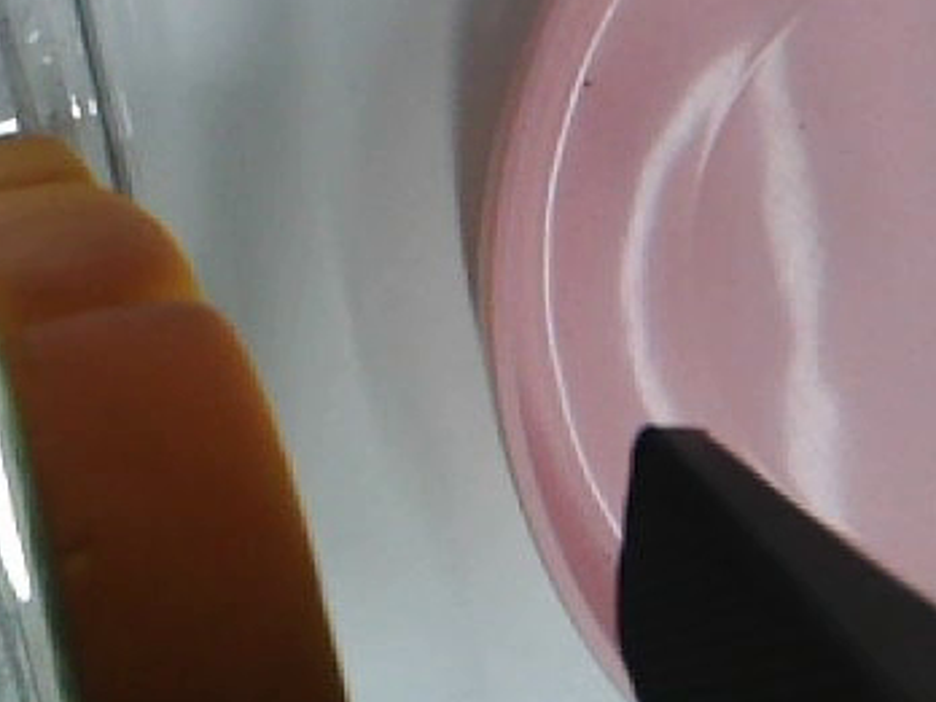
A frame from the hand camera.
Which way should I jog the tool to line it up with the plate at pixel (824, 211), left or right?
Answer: right
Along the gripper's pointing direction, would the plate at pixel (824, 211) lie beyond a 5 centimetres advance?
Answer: yes
